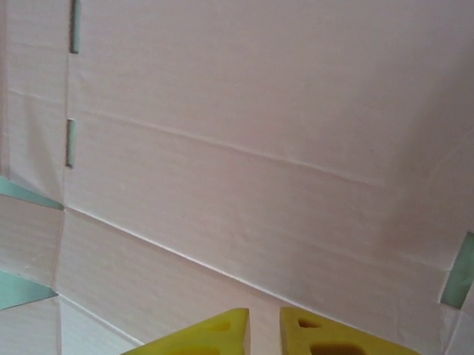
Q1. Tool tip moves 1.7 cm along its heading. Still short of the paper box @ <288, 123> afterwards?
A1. Yep

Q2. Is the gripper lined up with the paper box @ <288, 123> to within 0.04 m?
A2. Nope

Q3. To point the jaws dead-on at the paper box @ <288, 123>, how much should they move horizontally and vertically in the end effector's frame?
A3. Right: 0.7 cm, up: 5.0 cm

